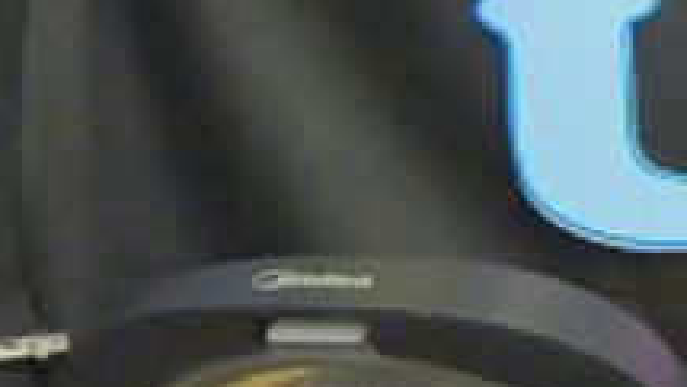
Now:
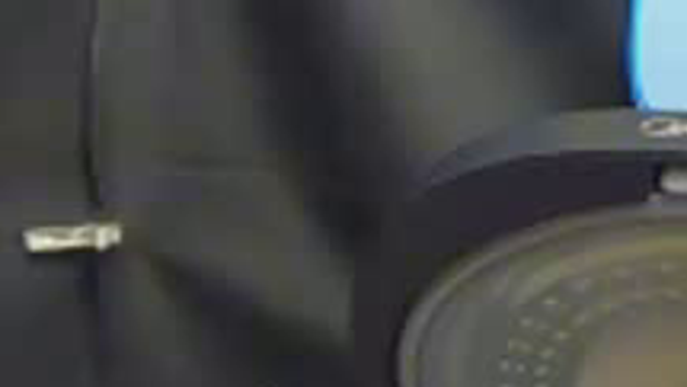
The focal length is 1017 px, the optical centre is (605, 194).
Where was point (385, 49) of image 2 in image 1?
[280, 152]
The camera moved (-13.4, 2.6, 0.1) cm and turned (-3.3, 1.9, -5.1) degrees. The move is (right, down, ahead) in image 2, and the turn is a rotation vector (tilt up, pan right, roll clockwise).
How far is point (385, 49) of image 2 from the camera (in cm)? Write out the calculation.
In image 1: (280, 152)
Lens distortion: too large to triangulate
Depth by eye ≈ 94.8 cm
